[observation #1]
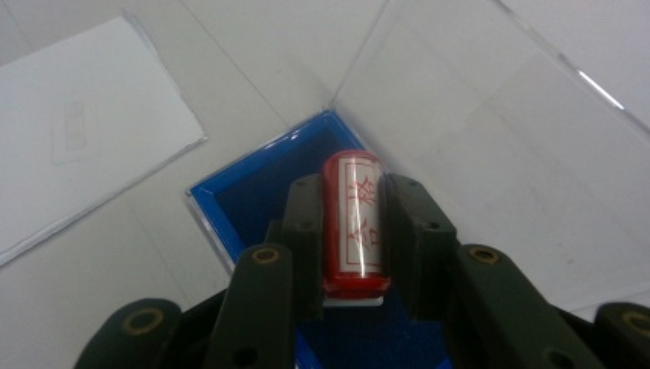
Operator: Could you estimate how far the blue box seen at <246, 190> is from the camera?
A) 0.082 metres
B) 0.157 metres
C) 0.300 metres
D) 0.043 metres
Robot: B
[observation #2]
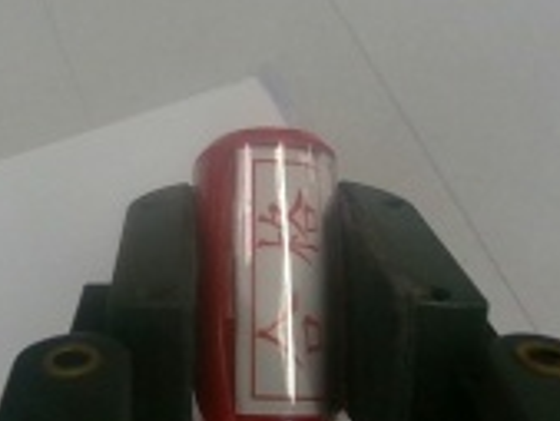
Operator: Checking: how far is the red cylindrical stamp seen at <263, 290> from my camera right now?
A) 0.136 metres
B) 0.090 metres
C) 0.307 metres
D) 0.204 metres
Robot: B
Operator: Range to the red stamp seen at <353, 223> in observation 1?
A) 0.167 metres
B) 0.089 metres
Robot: B
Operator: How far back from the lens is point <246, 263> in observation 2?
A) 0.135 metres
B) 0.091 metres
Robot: B
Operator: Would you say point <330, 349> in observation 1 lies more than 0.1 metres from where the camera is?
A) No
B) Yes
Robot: B
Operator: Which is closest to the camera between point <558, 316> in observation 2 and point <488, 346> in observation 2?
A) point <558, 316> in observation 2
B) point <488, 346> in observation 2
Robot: B
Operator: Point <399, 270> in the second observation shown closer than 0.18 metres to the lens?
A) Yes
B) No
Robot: A
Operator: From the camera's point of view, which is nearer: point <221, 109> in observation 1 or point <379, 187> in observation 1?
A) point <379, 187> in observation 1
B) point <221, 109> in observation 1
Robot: A
